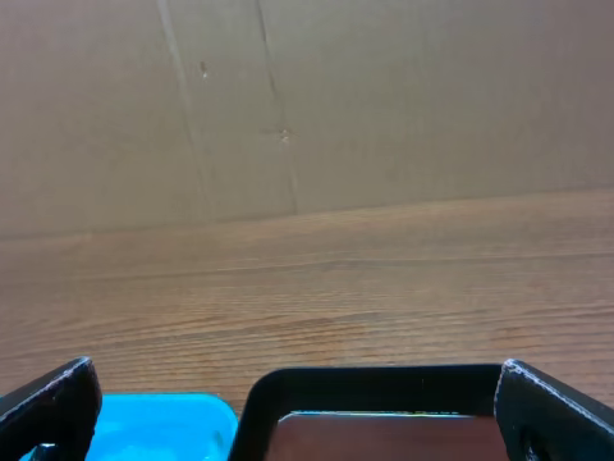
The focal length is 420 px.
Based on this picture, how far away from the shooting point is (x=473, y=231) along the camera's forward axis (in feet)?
1.705

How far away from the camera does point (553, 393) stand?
0.251ft

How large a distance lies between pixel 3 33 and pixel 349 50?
542 millimetres

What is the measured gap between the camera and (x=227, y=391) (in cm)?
34.8

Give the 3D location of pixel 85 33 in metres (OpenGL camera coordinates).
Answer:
(-0.331, 0.293, -0.604)

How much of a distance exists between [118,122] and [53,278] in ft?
0.859

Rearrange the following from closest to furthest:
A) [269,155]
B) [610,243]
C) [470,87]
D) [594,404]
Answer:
[594,404]
[610,243]
[470,87]
[269,155]

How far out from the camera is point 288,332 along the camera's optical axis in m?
0.405

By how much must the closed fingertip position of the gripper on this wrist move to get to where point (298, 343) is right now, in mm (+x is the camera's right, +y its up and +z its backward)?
(-5, -71, -292)

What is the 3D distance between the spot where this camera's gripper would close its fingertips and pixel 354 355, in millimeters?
280

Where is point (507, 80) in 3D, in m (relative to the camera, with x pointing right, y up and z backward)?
(0.256, 0.192, -0.533)

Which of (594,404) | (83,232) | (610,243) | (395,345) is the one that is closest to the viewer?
(594,404)

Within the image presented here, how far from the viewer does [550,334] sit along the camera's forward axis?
346 mm

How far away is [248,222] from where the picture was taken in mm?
668

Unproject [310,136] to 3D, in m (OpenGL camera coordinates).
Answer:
(0.004, 0.138, -0.610)

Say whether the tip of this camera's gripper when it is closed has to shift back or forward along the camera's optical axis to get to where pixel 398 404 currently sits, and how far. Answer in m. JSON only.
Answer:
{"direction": "forward", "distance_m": 0.193}

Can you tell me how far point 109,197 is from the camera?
2.367 feet

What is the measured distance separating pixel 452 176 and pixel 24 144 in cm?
71.4

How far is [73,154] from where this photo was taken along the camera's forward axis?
2.287 ft

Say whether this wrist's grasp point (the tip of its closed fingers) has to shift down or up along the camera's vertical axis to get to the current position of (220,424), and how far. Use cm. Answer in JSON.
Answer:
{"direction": "down", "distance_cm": 10.9}

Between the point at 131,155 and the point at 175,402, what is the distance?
1.564 feet

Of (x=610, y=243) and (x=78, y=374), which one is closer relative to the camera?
(x=78, y=374)

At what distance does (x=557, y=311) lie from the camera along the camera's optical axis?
36.8 centimetres

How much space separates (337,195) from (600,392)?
1.375 feet

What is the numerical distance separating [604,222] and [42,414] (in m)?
0.571

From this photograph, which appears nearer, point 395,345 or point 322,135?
point 395,345
